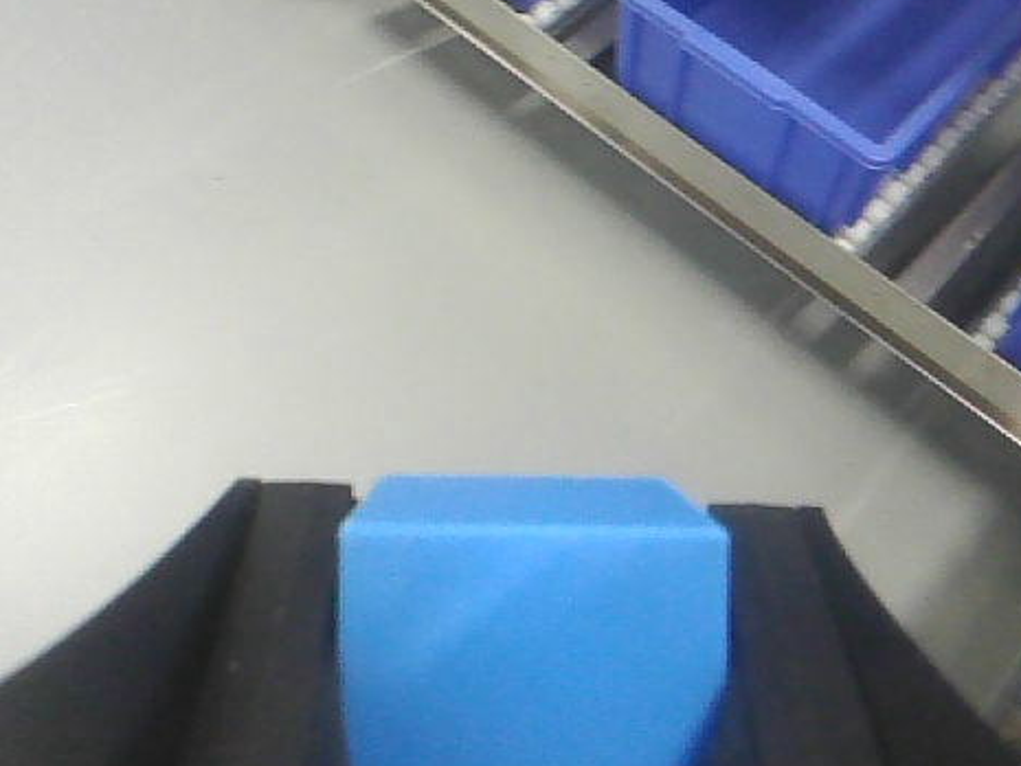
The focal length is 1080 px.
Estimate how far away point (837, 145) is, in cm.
101.4
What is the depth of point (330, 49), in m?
1.557
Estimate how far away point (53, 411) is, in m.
1.239
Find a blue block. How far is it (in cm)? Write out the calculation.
Location: (536, 622)
Opposite edges: (344, 695), (718, 697)
Apparent size = √((718 − 344)² + (697 − 695)²) = 374 px
True size ≈ 3.5 cm
Distance from the camera = focal length × true size / apparent size = 1080 × 3.5 / 374 = 10.1 cm
